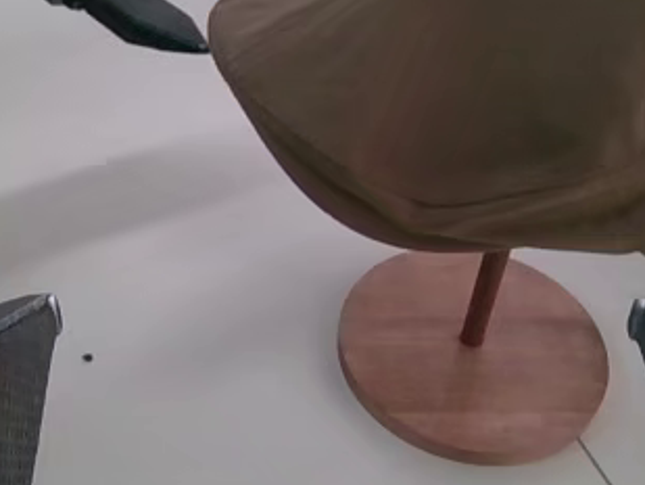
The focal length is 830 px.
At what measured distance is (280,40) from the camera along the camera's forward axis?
11.66 inches

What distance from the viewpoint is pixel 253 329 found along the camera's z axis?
1.455 ft

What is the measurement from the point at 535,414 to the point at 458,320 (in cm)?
6.5

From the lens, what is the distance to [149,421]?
15.50 inches

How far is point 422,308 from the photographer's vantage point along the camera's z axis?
45.3 cm

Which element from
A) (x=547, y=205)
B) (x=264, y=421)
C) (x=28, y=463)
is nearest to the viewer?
(x=28, y=463)

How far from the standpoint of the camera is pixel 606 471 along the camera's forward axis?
39.6 cm

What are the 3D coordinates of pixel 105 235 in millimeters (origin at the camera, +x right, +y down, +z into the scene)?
(-130, -4, 488)

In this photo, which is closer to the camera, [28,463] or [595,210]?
[28,463]

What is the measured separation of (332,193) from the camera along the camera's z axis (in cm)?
29.5

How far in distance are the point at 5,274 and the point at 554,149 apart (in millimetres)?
321

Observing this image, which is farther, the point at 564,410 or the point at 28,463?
the point at 564,410

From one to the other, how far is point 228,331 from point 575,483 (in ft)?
0.606

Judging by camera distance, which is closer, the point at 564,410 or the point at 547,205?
the point at 547,205

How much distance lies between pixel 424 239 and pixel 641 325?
0.598ft

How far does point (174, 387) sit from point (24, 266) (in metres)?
0.126

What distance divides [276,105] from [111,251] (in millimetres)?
221

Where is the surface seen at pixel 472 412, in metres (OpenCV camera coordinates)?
(0.072, 0.083, 0.406)

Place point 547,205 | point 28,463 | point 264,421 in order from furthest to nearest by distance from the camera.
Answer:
point 264,421, point 547,205, point 28,463

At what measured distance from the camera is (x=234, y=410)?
1.323 ft

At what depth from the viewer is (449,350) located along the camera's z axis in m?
0.433

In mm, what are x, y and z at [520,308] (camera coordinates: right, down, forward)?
(106, 36, 459)

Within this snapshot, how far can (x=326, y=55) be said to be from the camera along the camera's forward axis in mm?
287
